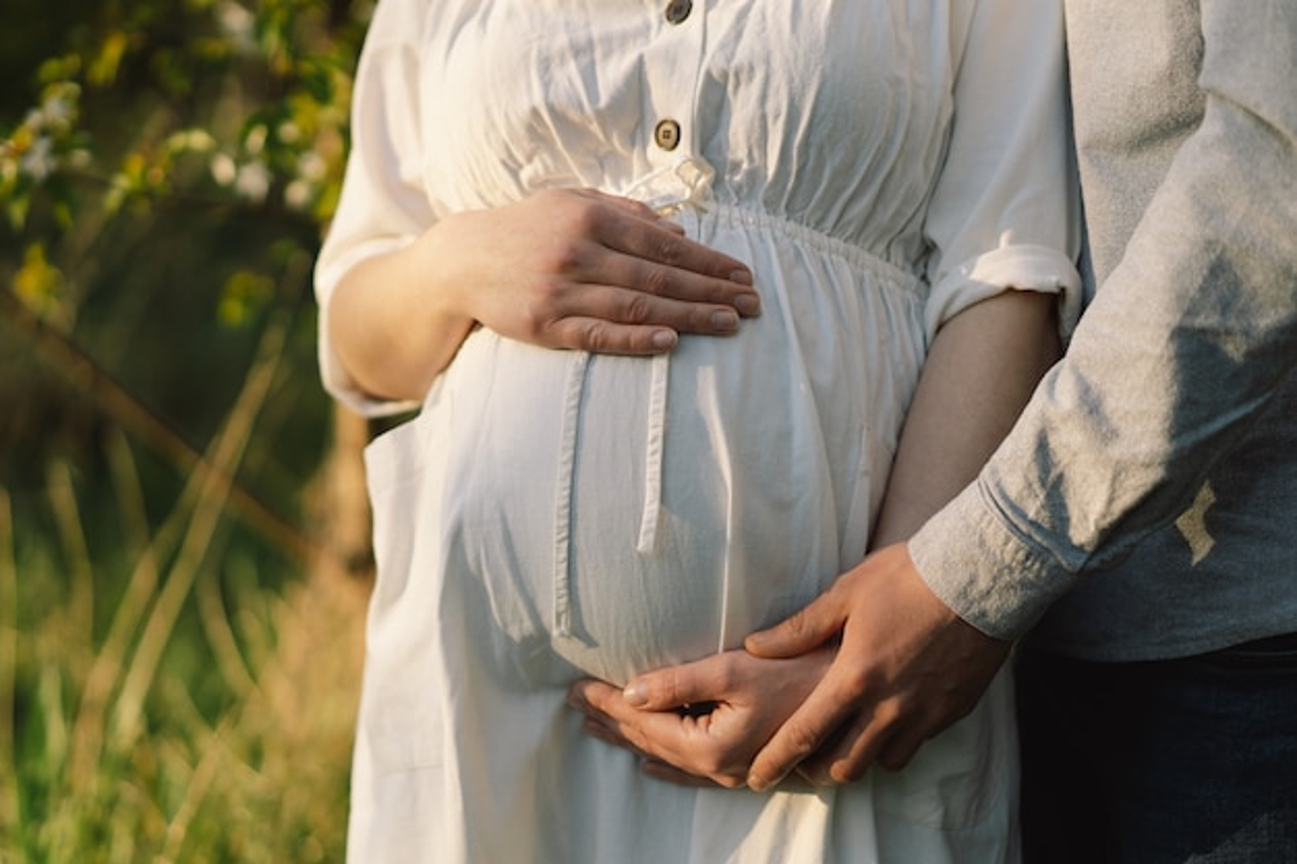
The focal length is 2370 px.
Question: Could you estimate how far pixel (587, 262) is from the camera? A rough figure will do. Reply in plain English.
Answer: From the lens, pixel (587, 262) is about 1.5 m away.

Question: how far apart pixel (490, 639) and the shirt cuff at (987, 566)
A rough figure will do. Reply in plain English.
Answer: The distance separating pixel (490, 639) and the shirt cuff at (987, 566) is roughly 0.3 m.

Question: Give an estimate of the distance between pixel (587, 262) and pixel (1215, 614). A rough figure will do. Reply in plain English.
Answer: A string stretched from pixel (587, 262) to pixel (1215, 614) would measure 0.4 m.

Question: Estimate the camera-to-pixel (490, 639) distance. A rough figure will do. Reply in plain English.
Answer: From the viewpoint of this photo, pixel (490, 639) is 1.5 m away.

